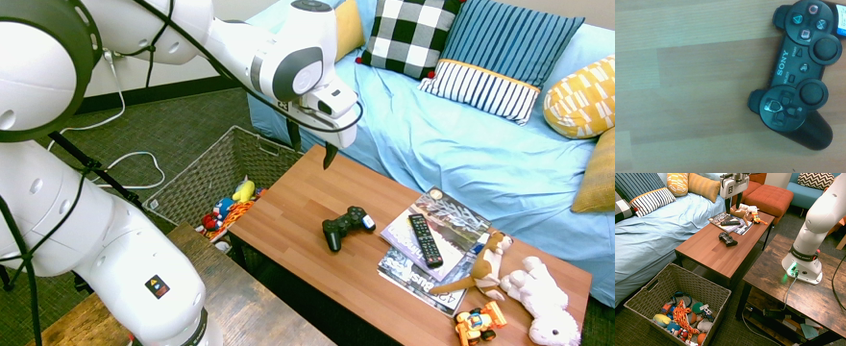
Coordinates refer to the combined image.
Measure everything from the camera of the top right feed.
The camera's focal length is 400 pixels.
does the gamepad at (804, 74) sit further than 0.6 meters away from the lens No
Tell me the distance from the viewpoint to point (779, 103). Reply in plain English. Roughly 0.381 meters.
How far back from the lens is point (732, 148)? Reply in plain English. It's about 0.423 meters away.
